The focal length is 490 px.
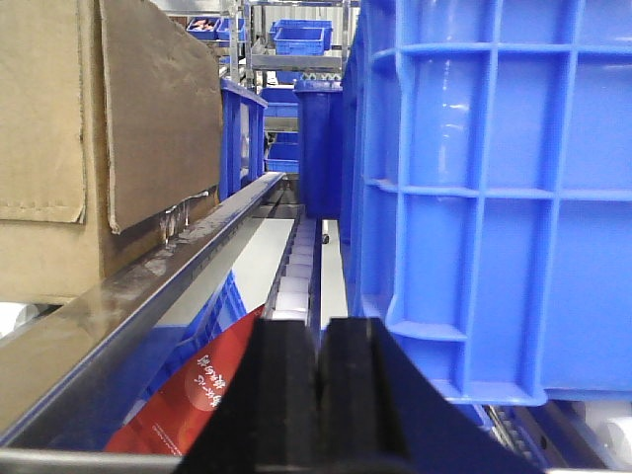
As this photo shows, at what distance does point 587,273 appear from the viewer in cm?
20.3

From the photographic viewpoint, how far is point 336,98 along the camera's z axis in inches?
24.01

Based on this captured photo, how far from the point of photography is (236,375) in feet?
0.296

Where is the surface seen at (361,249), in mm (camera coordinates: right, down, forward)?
(24, 15, 250)

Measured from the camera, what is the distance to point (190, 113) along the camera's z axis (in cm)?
46.5

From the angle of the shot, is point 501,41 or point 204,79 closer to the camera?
point 501,41

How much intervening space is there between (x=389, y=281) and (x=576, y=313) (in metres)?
0.080

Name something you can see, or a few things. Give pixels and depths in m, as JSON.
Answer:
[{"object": "blue bin", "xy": [494, 189], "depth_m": 0.188}, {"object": "box", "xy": [100, 129], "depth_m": 0.284}]

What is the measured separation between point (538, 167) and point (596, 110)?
31mm

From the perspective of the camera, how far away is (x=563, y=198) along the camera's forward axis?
190 millimetres

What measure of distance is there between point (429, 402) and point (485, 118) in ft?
0.417

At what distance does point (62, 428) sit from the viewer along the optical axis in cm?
18.4

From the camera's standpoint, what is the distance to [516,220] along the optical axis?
18.9cm

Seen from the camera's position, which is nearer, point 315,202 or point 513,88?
point 513,88

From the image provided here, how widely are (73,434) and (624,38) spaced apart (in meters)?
0.257

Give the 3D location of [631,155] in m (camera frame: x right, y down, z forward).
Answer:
(0.119, -0.025, 0.185)

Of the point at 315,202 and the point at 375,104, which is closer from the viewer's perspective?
the point at 375,104

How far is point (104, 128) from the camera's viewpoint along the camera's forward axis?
288mm
